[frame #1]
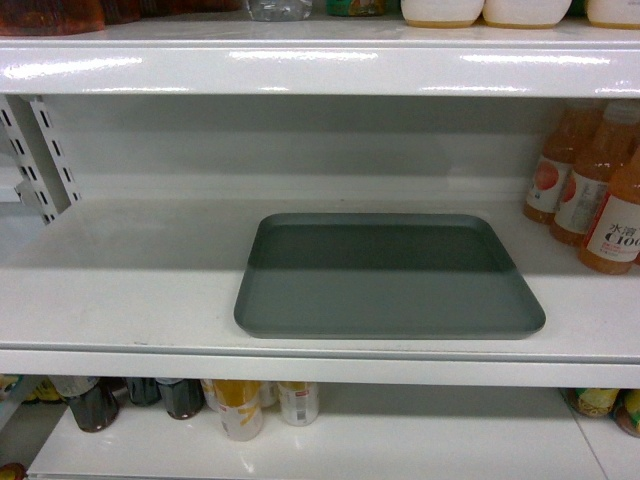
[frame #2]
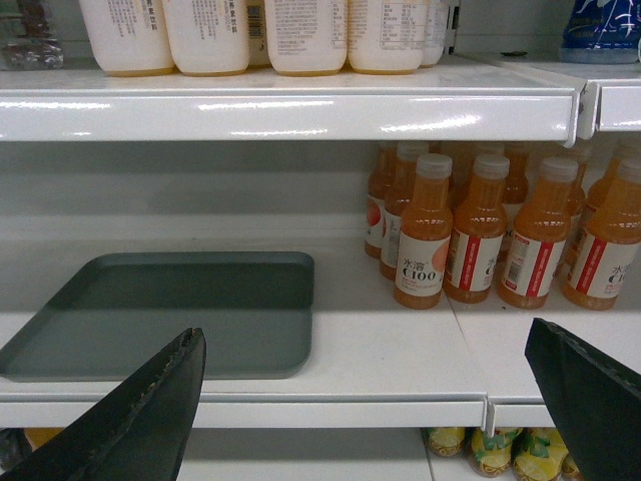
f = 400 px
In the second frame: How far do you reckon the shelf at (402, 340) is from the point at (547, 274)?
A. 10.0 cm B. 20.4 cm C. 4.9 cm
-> B
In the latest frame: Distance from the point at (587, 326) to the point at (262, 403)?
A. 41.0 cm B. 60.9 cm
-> A
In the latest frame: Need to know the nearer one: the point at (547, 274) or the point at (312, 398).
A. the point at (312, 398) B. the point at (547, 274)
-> A
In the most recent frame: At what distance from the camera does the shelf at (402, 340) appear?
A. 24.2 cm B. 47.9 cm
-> B
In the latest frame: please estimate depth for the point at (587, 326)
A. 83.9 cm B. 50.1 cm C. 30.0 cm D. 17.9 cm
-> B
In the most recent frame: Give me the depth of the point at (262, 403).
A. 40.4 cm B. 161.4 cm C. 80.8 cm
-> A
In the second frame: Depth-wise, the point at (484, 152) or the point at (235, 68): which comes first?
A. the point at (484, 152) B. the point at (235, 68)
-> B
